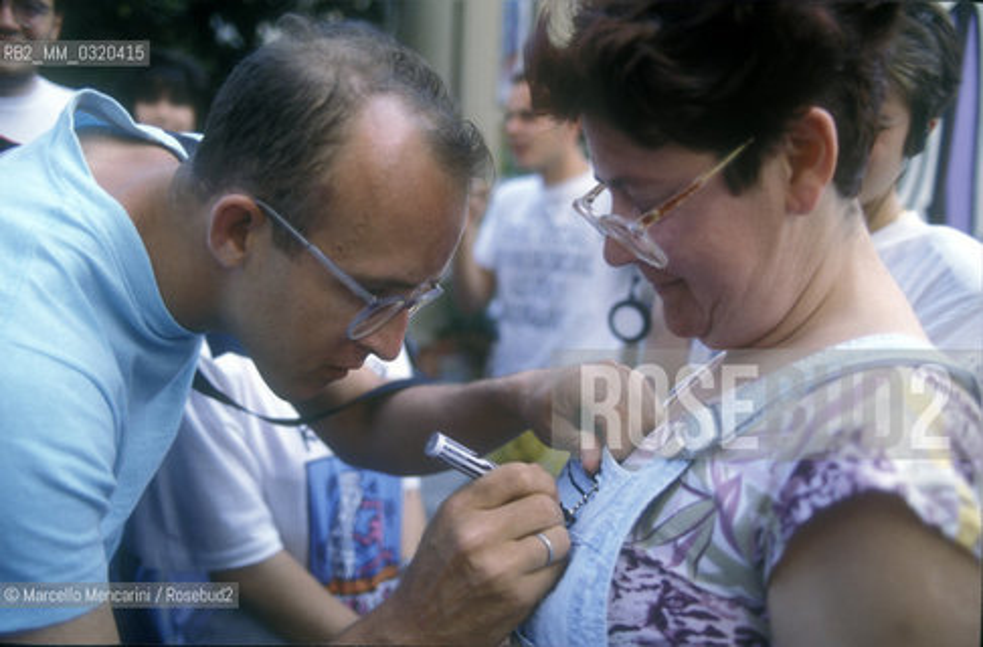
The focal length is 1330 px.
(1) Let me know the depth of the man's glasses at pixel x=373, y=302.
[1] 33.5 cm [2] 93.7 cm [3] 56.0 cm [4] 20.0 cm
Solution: 2
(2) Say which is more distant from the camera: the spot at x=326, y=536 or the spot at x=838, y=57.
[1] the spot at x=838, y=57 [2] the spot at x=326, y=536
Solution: 2
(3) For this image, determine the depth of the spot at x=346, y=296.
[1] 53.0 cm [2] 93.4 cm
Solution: 2
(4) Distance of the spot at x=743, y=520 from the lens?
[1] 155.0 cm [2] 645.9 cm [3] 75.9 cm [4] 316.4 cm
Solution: 3
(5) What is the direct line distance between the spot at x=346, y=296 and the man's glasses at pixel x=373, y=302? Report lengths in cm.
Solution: 1.9 cm
